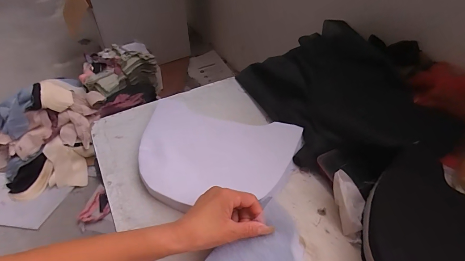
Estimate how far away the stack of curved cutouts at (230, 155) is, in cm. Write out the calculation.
Edges: (138, 147), (298, 147)
Real size ≈ 27.6 cm
Apparent size = 298 - 138 = 160 px
Focal length ≈ 290 px
Distance from the camera = focal length * real size / apparent size = 290 * 27.6 / 160 = 50.0 cm
